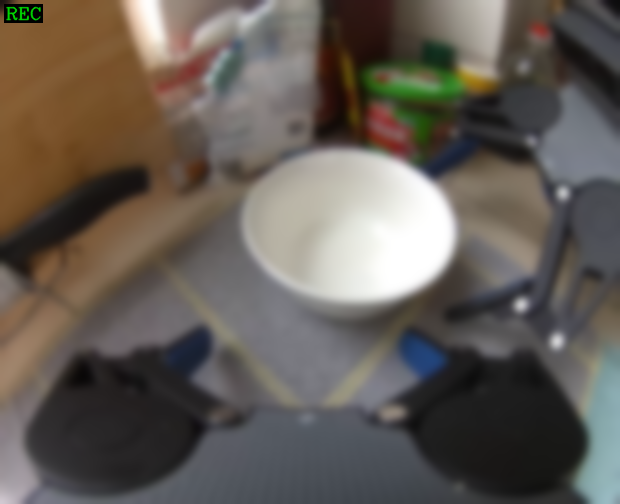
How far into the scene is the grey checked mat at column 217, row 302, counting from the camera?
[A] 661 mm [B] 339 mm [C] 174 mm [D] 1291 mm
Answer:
C
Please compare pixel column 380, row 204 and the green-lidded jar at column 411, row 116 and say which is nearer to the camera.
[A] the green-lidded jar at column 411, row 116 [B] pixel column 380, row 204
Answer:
B
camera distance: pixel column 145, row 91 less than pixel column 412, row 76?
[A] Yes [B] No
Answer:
A
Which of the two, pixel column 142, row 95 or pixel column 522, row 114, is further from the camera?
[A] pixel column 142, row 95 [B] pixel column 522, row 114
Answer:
A
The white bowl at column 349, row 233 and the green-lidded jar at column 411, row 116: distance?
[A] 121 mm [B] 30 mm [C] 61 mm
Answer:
A
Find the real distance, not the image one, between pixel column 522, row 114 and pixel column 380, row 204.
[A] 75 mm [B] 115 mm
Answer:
B
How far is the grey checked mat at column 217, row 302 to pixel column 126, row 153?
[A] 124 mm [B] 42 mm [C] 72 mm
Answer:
A
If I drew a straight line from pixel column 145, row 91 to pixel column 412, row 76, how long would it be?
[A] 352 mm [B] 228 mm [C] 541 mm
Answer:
B
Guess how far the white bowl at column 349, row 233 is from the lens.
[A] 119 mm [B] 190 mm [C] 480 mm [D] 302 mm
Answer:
B
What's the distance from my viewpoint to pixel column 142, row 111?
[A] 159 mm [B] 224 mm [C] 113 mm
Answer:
A
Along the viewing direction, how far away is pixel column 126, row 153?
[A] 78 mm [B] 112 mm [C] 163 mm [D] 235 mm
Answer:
C
